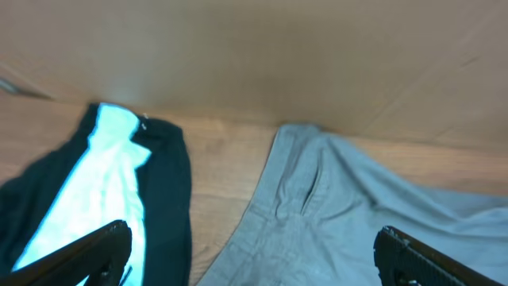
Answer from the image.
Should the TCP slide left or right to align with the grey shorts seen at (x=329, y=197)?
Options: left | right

right

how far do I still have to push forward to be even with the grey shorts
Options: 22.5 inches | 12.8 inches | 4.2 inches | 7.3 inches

12.8 inches

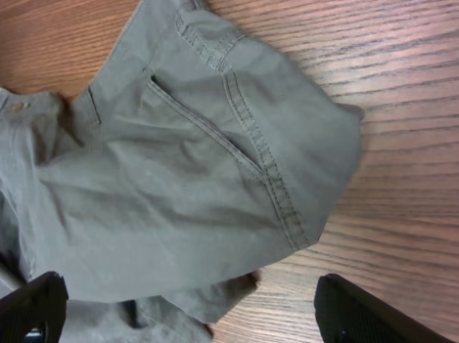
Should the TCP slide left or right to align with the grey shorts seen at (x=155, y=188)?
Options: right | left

left

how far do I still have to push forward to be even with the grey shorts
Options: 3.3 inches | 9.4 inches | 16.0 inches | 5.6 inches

5.6 inches

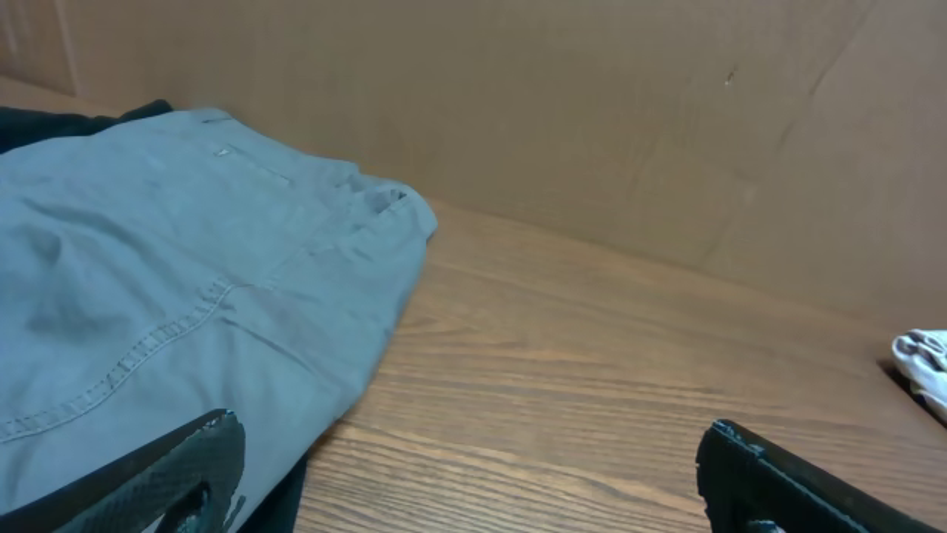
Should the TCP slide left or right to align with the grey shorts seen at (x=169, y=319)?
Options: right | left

left

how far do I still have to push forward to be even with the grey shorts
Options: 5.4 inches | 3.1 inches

5.4 inches

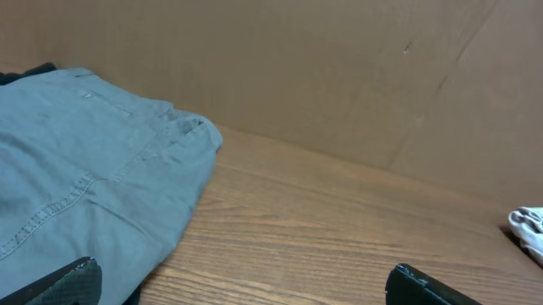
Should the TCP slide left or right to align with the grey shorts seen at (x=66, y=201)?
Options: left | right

left

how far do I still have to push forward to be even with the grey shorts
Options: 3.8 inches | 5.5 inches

5.5 inches

